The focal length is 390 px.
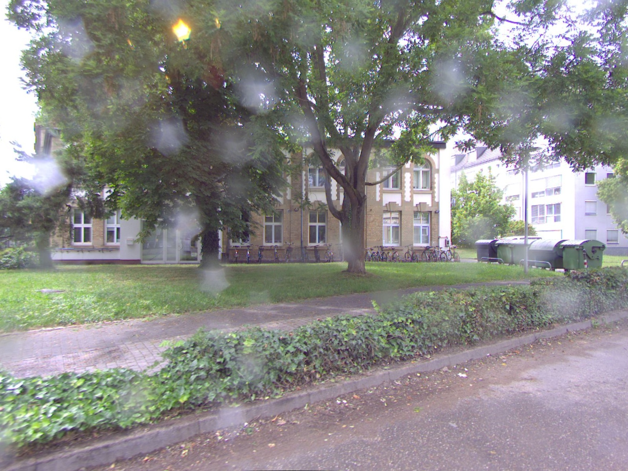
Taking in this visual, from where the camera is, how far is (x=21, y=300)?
24.1 feet

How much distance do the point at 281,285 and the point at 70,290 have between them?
486 centimetres

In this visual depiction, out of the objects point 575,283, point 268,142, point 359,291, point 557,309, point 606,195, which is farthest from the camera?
point 606,195

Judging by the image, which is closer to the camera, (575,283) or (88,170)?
(575,283)

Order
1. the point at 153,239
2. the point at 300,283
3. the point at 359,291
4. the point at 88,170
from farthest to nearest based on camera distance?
the point at 153,239
the point at 88,170
the point at 300,283
the point at 359,291

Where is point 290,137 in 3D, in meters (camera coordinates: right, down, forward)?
(-0.32, -1.27, 5.22)

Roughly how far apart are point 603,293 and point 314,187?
61.8 feet

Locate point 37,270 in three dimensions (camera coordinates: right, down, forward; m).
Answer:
(-10.80, 1.30, 14.48)

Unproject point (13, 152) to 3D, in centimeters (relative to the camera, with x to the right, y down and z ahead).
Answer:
(-1392, -367, 1712)

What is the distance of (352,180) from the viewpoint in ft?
40.5

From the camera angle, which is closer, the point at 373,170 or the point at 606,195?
the point at 373,170

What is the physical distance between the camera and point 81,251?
21140mm

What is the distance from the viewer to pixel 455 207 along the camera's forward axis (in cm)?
4005

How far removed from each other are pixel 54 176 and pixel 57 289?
9316 millimetres

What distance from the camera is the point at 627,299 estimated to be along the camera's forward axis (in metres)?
8.41

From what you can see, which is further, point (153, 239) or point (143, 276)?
point (153, 239)

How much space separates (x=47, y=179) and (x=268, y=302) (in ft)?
45.0

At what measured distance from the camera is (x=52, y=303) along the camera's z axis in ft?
22.8

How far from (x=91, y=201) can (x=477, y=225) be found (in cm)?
3544

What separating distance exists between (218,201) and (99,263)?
10171 millimetres

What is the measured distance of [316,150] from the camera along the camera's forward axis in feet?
33.7

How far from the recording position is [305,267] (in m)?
14.5

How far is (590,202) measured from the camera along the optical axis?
149ft
